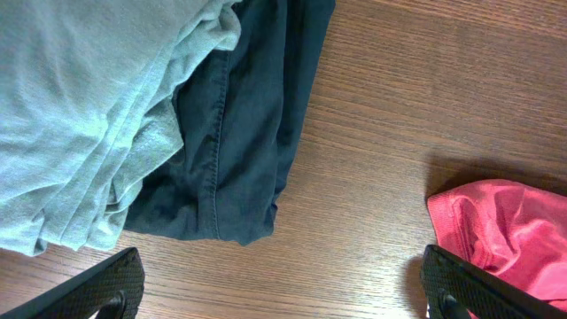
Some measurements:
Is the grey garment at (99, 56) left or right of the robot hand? left
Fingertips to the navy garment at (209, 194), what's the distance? 9.9cm
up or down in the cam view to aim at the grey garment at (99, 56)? up
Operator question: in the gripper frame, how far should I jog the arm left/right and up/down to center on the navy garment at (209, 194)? left 4.7cm, down 2.7cm
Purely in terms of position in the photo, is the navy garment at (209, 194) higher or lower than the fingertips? higher
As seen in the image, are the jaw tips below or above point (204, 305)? above
